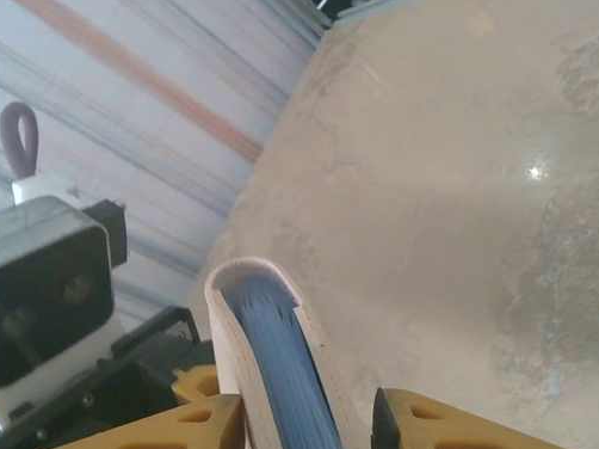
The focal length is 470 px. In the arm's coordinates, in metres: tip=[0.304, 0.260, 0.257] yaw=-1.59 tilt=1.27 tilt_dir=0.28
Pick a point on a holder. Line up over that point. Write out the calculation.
Holder: pixel (329, 377)
Where the gripper would land: (312, 412)
Gap right in the picture ≈ 0.009 m
Gap up in the picture ≈ 0.003 m
Picture right, in the arm's axes = (cos(yaw), sin(yaw)) = (cos(-1.59), sin(-1.59)) = (-0.019, -1.000)
Picture up, in the arm's axes = (-sin(yaw), cos(yaw)) = (1.000, -0.019)
Move = gap right * picture right + gap up * picture up = 0.009 * (-0.019, -1.000) + 0.003 * (1.000, -0.019) = (0.003, -0.009) m
Goal = tip + move = (0.304, 0.260) + (0.003, -0.009) = (0.307, 0.251) m
Length of the move = sqrt(0.003^2 + (-0.009)^2) = 0.009 m
Lined up already (within 0.02 m)? 0.009 < 0.02, so yes
